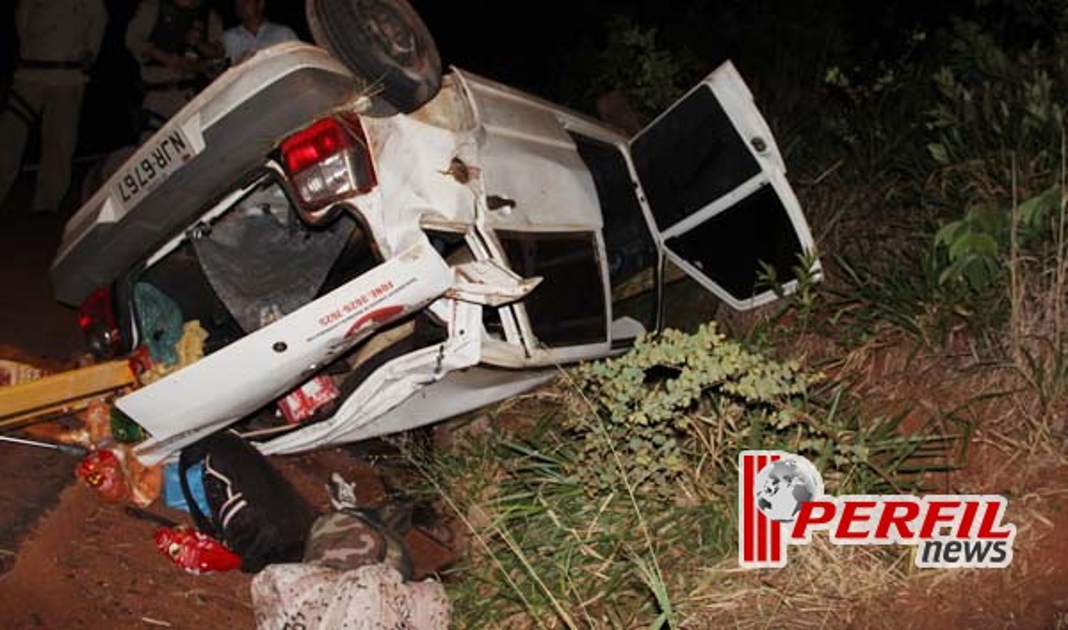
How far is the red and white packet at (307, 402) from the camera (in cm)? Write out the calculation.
Opposite edges: (281, 416), (336, 381)
Physical size ≈ 27.8 cm
Size in the image = √((336 - 281)² + (416 - 381)²) = 65 px
Focal length ≈ 1060 px
Depth = focal length · physical size / size in the image = 1060 · 27.8 / 65 = 453.4 cm
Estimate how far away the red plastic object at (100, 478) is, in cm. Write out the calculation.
Opposite edges: (76, 474), (126, 475)
Physical size ≈ 21.2 cm
Size in the image = √((126 - 76)² + (475 - 474)²) = 50 px
Depth = focal length · physical size / size in the image = 1060 · 21.2 / 50 = 449.4 cm
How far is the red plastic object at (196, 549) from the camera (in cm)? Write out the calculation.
Opposite edges: (159, 528), (236, 569)
Physical size ≈ 35.4 cm
Size in the image = √((236 - 159)² + (569 - 528)²) = 87 px
Depth = focal length · physical size / size in the image = 1060 · 35.4 / 87 = 431.3 cm
